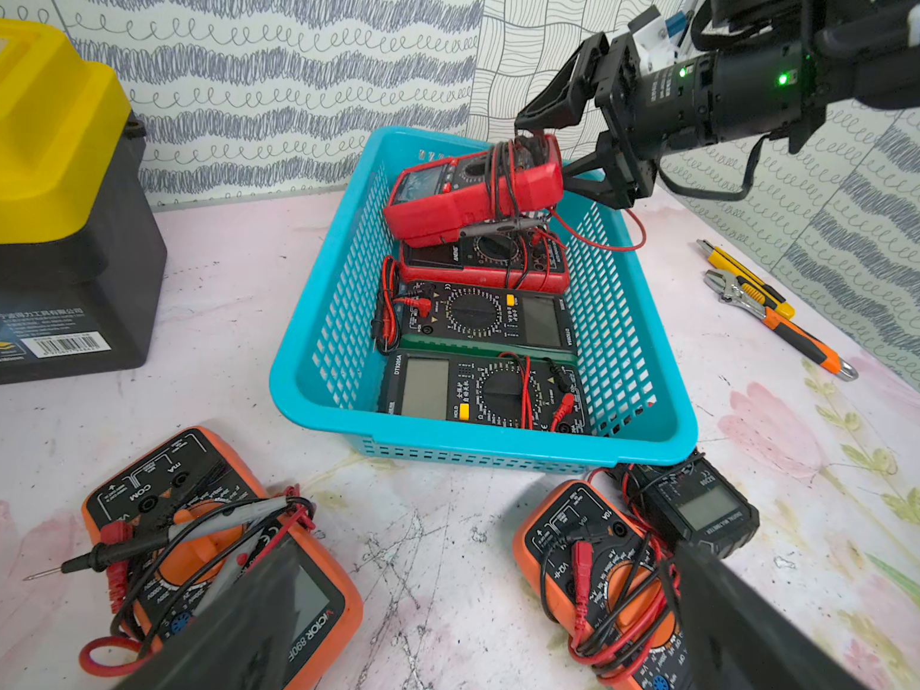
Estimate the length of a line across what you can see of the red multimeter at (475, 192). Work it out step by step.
True span ~ 17.4 cm
Edges: (384, 217), (561, 169)
Span in pixels = sqrt((561 - 384)**2 + (217 - 169)**2) = 183 px
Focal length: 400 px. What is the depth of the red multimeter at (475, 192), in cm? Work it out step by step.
Distance from the camera = focal length * true span / span in pixels = 400 * 17.4 / 183 = 38.0 cm
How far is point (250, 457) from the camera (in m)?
0.297
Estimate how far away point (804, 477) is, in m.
0.380
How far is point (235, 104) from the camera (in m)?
0.440
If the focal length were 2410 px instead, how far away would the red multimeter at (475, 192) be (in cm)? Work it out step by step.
Distance from the camera = focal length * true span / span in pixels = 2410 * 17.4 / 183 = 229.1 cm
